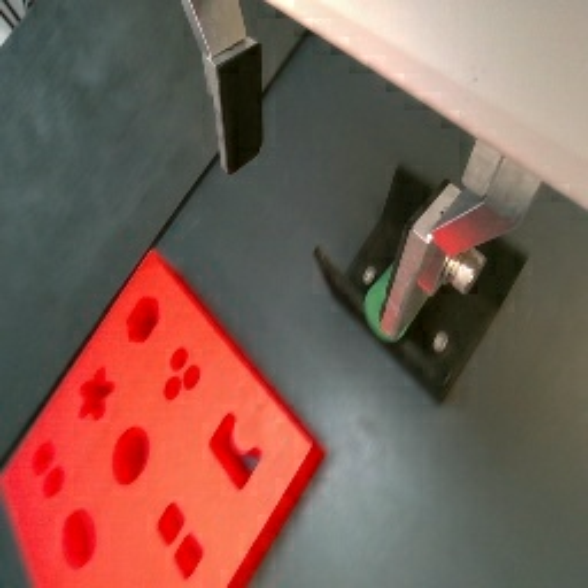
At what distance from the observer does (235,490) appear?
0.908ft

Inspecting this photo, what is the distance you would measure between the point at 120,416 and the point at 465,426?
0.979 ft

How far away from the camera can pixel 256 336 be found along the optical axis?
0.36m

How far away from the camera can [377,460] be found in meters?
0.30

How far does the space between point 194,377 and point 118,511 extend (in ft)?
0.34

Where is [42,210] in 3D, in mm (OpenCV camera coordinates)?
(-272, -72, 395)

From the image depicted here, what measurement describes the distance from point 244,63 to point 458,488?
27.0 centimetres

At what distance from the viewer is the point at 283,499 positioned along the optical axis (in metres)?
0.27

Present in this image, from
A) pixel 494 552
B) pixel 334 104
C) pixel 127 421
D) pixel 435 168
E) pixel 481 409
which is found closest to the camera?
pixel 494 552

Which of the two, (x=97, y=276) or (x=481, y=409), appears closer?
(x=481, y=409)

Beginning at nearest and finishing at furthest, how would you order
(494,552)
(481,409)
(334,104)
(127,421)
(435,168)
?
(494,552) → (481,409) → (127,421) → (435,168) → (334,104)

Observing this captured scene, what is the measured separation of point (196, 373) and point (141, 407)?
0.182ft

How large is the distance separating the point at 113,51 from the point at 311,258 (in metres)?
0.28

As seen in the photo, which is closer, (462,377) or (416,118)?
(462,377)

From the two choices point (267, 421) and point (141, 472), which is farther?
point (141, 472)

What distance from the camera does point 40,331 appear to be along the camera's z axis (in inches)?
16.28

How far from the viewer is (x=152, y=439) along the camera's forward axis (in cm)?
31.2

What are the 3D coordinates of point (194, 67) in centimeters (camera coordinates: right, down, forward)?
(-10.8, -20.0, 41.7)

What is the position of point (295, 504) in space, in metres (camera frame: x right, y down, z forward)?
(0.007, 0.133, 0.306)

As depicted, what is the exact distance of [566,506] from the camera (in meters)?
0.25

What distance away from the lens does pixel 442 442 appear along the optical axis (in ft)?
0.94

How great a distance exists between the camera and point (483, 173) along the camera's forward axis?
91 mm

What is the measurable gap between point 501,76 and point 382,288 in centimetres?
18.8
